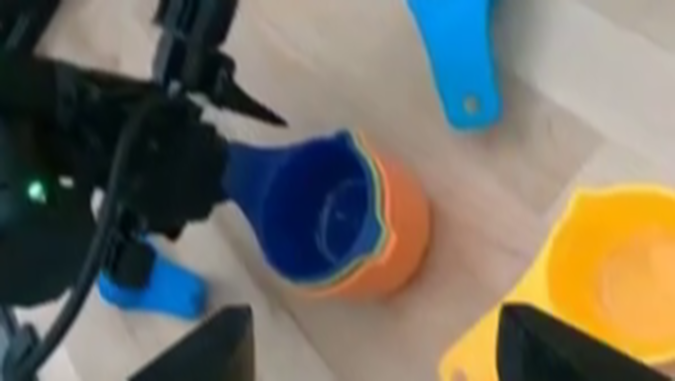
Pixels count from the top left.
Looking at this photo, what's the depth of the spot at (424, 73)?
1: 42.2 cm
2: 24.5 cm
1
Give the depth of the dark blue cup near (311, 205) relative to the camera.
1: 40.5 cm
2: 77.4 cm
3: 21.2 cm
1
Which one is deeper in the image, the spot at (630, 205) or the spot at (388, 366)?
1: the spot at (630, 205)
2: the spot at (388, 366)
2
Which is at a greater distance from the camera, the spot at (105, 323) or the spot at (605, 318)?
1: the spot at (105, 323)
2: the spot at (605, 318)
1
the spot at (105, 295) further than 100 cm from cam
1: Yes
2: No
2
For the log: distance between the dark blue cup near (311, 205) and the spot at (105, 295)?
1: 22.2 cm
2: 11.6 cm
1
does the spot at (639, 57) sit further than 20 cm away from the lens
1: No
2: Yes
2
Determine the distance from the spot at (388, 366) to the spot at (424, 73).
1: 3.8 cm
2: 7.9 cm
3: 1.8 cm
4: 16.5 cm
4
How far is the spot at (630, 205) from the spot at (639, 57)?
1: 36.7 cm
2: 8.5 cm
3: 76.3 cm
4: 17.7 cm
2
